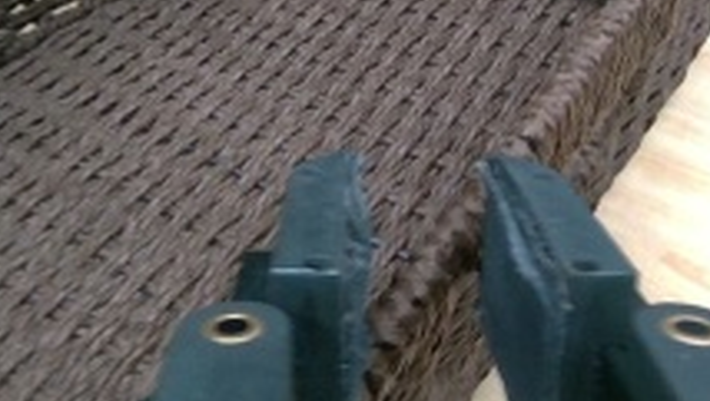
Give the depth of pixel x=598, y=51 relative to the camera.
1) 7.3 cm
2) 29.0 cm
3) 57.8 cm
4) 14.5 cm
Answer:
4
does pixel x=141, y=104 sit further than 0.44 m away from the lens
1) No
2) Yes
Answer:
1
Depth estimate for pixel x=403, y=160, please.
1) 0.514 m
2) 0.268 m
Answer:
2
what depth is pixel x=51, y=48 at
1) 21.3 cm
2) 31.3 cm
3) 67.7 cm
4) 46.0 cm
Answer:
2
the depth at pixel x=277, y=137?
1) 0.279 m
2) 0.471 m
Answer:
1
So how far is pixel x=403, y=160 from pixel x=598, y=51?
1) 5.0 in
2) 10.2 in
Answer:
1
